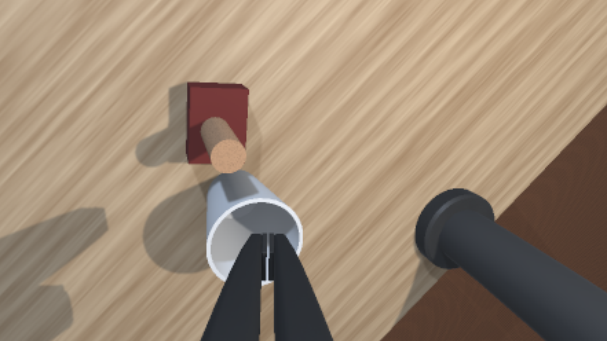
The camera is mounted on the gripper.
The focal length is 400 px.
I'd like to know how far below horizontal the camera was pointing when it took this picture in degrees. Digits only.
61

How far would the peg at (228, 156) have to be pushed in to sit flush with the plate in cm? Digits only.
6

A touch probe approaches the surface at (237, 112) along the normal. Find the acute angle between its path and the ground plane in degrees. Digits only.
90

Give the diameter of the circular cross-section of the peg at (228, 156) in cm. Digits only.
2

